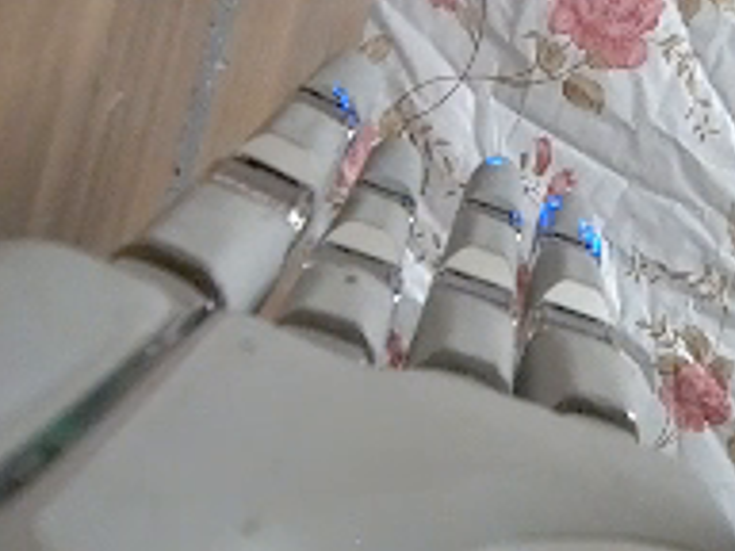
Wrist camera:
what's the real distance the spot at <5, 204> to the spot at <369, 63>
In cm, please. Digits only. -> 36.3
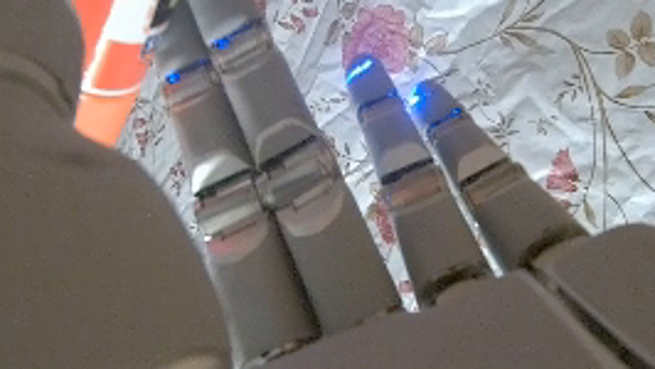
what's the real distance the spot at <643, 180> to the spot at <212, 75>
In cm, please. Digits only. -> 42.7
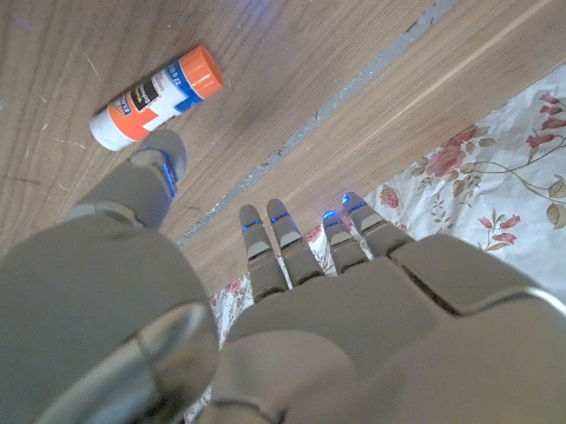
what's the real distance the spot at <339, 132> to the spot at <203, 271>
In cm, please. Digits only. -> 40.3
